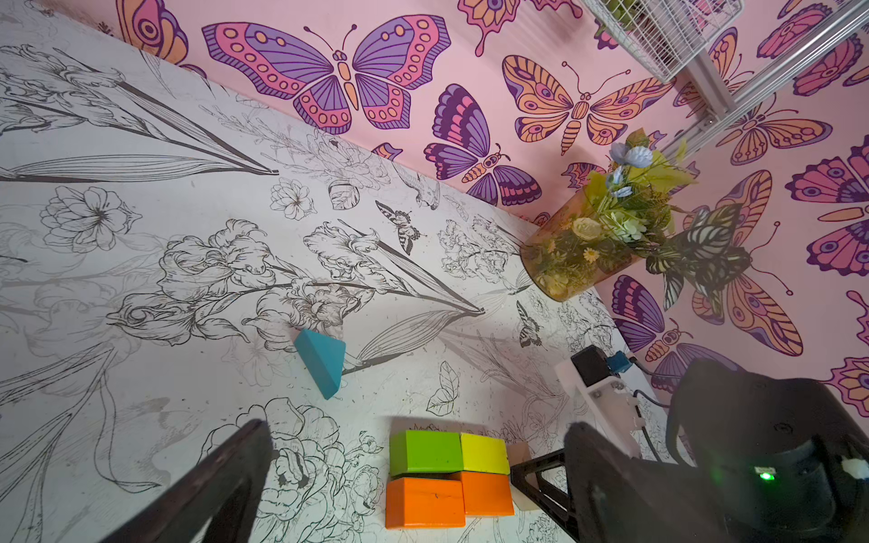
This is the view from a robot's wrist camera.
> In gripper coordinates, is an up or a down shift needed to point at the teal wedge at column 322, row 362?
down
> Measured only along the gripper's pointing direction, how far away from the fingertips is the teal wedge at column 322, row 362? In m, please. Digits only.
0.135
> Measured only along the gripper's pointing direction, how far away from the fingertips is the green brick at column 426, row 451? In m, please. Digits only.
0.107
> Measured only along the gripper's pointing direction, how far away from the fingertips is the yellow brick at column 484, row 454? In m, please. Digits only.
0.126
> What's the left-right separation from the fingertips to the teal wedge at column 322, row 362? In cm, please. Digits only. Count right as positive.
-8.4
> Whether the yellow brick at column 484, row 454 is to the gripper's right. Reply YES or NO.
YES
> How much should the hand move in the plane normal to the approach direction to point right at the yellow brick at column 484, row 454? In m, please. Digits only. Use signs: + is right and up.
(0.063, -0.201)
